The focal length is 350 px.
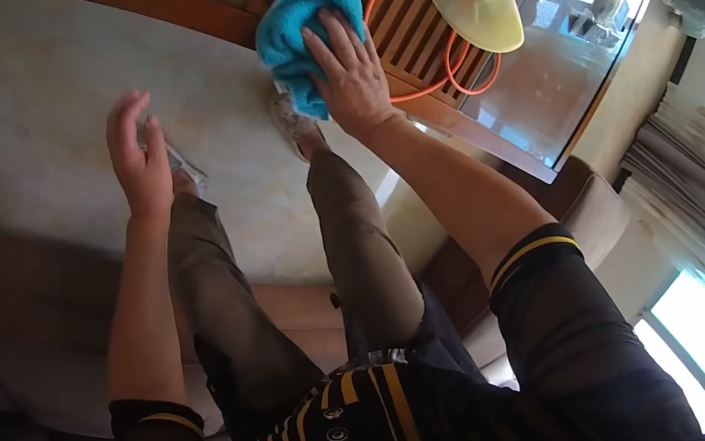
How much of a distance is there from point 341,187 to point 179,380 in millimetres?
436

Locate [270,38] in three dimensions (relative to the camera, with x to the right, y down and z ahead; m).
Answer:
(-0.090, -0.190, 0.320)

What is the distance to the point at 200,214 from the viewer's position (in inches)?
28.04

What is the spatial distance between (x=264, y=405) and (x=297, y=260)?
814 mm

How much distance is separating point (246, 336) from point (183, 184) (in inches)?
17.69

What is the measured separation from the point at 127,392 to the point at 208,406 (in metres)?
0.209

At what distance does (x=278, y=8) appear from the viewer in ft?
1.011

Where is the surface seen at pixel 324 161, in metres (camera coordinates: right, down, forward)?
(-0.065, -0.137, 0.797)

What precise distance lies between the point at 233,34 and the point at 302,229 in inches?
33.38

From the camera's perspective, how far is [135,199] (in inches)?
12.65

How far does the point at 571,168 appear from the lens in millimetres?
1032

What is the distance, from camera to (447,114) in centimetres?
52.7

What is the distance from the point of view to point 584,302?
0.653 feet

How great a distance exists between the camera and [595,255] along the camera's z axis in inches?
51.13

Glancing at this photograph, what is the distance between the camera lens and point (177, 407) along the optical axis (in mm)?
286

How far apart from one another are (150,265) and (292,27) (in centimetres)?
29.5

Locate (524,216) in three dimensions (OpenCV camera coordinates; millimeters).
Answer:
(149, 0, 273)

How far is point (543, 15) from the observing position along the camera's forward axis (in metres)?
2.678
